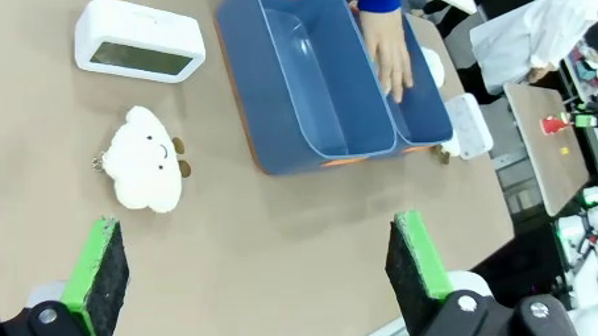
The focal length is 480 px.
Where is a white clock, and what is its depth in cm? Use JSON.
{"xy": [123, 40], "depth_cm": 45.7}
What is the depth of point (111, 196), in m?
0.448
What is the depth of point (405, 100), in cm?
85.5
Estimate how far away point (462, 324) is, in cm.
8.7
